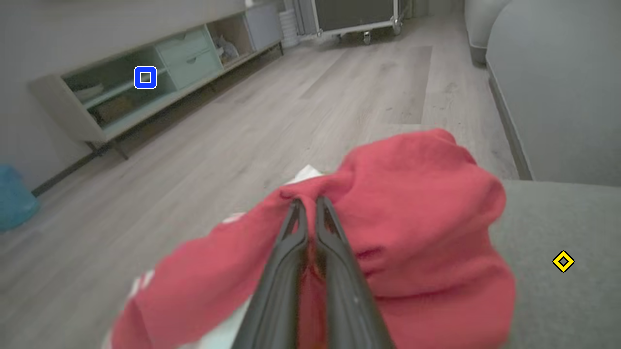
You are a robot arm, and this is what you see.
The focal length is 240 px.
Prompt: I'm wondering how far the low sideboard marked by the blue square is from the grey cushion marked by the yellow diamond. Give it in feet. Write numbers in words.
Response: Six feet.

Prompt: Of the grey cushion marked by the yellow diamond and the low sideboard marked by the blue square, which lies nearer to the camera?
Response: The grey cushion.

